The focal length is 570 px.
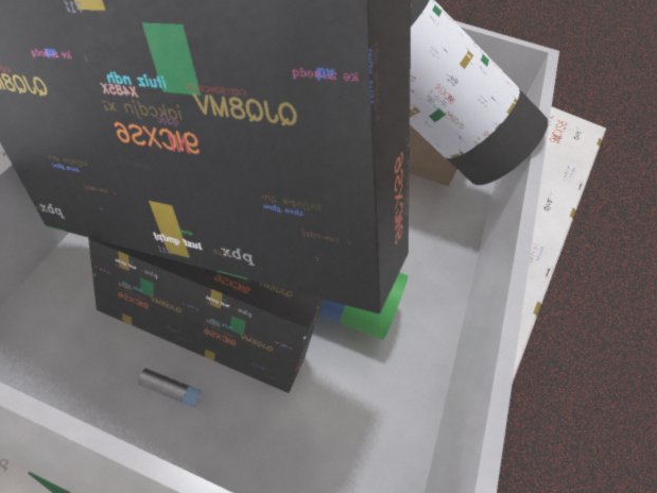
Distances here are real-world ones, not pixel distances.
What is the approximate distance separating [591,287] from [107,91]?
179.3 cm

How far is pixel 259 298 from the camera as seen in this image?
0.410 m

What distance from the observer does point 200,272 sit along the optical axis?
1.361 ft

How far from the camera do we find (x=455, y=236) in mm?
615

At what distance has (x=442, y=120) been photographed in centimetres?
51.2

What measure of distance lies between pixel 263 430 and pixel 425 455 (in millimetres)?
127

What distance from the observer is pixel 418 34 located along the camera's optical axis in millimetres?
478

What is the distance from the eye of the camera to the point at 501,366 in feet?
1.228

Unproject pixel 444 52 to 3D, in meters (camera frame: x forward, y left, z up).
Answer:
(0.487, -0.096, 0.162)

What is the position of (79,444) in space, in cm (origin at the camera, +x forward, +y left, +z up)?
(29.1, 13.4, -10.7)

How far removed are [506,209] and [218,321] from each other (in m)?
0.290

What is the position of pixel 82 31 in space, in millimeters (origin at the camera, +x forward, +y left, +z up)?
(285, 129, 113)

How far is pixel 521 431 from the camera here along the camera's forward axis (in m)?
1.455

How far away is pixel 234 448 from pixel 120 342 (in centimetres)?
13.2

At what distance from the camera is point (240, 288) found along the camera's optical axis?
41.2 centimetres

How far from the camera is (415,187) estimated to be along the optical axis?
656 mm

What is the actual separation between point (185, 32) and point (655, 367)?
1762mm
